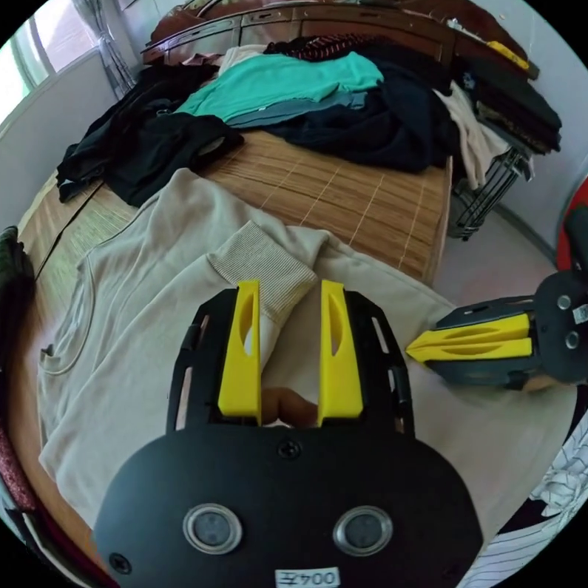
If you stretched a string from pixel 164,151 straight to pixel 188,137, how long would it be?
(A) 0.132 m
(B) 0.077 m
(A) 0.132 m

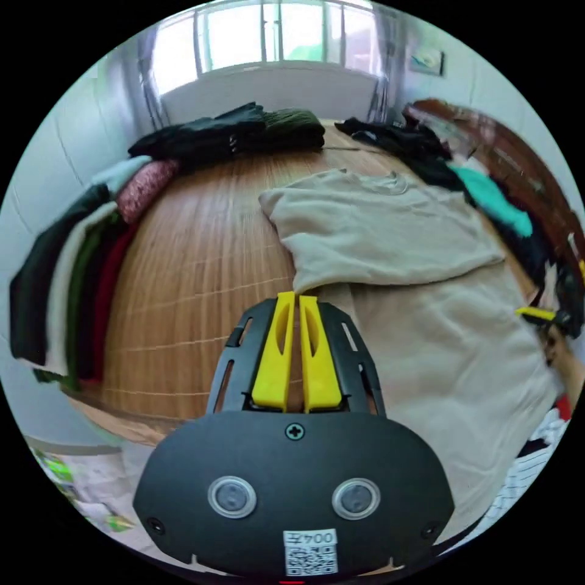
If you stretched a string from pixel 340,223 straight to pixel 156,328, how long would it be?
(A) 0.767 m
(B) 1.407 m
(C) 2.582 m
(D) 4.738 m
(A) 0.767 m

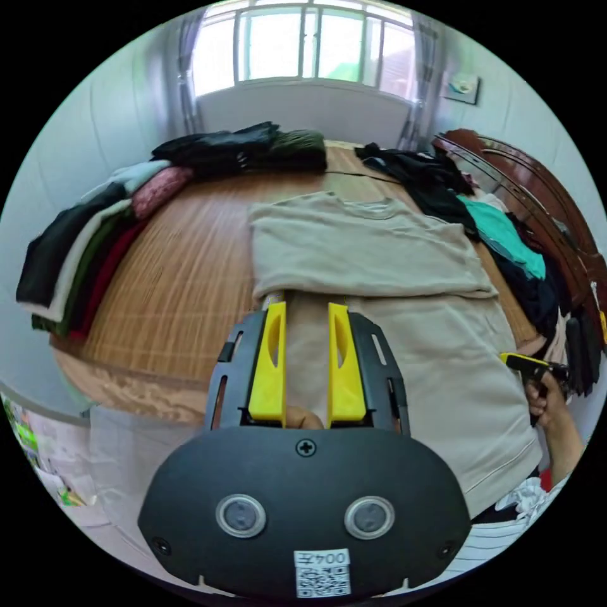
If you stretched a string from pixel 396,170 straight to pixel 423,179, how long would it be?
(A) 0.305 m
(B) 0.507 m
(A) 0.305 m

